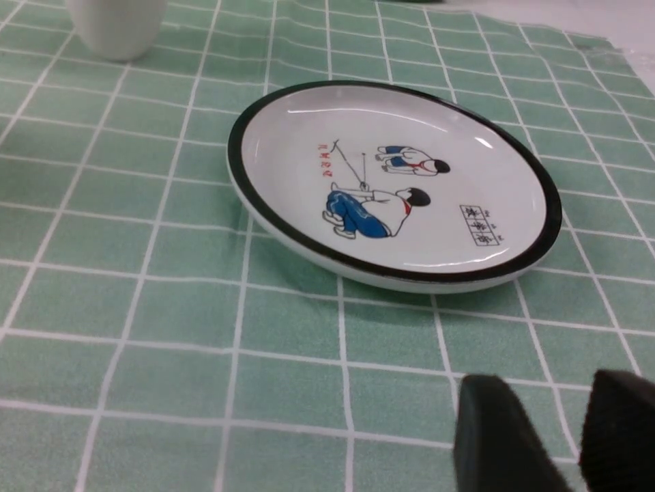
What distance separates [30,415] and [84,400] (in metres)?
0.019

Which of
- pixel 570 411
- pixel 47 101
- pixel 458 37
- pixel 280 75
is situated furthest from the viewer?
pixel 458 37

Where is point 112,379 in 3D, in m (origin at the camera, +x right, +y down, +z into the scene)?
(-0.087, 0.054, 0.250)

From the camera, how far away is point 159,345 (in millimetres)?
267

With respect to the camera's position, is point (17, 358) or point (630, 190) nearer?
point (17, 358)

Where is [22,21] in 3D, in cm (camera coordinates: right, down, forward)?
(-22.3, -16.4, 45.7)

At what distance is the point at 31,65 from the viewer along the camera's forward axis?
0.417m

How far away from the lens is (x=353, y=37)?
1.748 feet

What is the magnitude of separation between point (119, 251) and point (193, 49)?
223 mm

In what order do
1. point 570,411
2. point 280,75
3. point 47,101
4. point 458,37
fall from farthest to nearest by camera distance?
point 458,37, point 280,75, point 47,101, point 570,411

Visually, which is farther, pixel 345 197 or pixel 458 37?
pixel 458 37

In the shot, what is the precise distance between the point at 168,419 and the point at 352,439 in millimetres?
73

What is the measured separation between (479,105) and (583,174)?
3.83 inches

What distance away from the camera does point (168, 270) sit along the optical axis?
300 millimetres

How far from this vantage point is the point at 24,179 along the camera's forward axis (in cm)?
33.2

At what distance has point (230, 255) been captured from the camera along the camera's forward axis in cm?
31.5

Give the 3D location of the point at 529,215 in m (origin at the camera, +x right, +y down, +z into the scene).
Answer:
(0.115, -0.017, 0.356)

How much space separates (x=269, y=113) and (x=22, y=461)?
0.240m

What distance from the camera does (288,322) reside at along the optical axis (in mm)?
289

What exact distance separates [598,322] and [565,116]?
222 mm

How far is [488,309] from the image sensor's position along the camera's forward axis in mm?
318

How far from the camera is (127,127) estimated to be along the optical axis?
0.383 meters

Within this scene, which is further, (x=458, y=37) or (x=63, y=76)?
(x=458, y=37)
